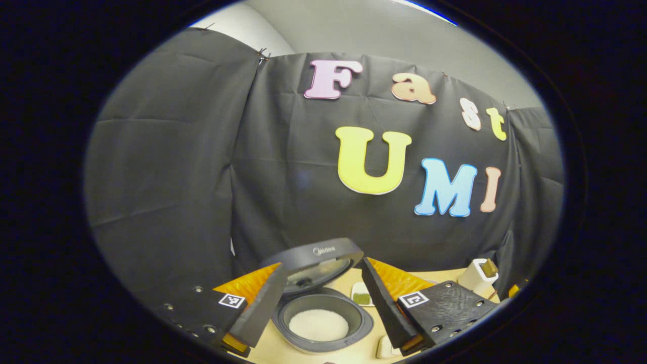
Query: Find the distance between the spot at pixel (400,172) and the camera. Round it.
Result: 0.69 meters.
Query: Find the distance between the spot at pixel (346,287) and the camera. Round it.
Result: 0.59 meters.
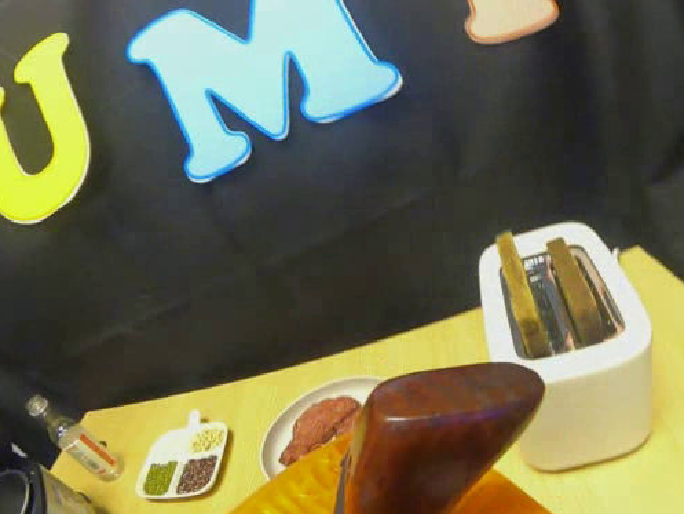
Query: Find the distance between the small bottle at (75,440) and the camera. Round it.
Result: 0.54 meters.
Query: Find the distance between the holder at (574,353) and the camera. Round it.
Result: 0.26 meters.
